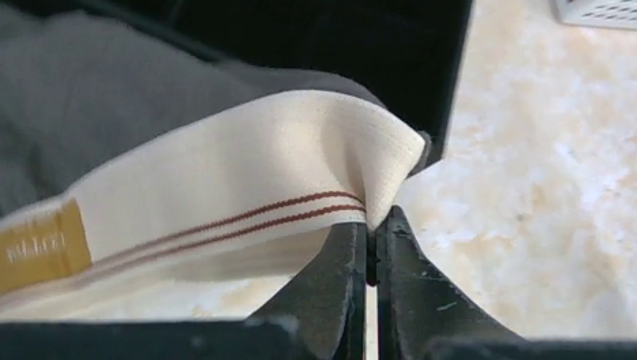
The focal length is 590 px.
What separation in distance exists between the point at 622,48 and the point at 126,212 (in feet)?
1.708

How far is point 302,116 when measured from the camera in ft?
0.481

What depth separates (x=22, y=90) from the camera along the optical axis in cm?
25.0

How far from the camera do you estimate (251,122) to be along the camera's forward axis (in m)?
0.154

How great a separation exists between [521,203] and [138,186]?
34.3 centimetres

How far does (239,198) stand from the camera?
0.158 m

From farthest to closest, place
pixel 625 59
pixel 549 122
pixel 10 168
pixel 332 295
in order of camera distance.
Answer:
pixel 625 59
pixel 549 122
pixel 10 168
pixel 332 295

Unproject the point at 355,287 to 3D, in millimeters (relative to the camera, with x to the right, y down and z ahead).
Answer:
(6, 17, 96)

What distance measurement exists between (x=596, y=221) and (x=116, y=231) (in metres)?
0.408

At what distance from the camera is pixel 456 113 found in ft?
1.476

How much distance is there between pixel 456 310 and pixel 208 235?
9.5 cm

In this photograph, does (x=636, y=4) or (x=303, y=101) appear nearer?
(x=303, y=101)

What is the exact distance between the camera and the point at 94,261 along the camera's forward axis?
0.625 feet

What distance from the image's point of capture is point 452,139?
17.40 inches

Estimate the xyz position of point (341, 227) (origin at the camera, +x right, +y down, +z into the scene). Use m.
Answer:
(0.005, 0.010, 0.128)

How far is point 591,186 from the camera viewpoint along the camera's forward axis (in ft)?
1.571

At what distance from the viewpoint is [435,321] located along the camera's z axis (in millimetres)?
80

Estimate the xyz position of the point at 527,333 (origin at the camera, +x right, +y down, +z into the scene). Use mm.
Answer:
(151, 111, 421)

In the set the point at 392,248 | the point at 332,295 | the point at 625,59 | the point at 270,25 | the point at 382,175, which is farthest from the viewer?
the point at 625,59

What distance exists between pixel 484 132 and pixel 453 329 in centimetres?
39.8

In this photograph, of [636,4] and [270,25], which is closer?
[270,25]

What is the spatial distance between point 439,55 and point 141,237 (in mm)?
259

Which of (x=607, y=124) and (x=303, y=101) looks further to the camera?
(x=607, y=124)
